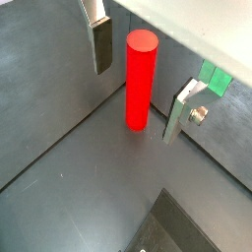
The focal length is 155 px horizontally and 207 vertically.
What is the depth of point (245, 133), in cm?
27.8
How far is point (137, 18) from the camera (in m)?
0.398
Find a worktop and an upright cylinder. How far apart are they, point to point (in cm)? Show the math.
Worktop: at (69, 187), depth ~ 28.6 cm
Upright cylinder: at (140, 81), depth ~ 25.8 cm
Offset across the image ~ 19.2 cm
Depth offset = 28.6 - 25.8 = 2.8 cm
Total distance = sqrt(offset across the image**2 + depth offset**2) = sqrt(19.2**2 + 2.8**2) = 19.4 cm
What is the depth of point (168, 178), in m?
0.295
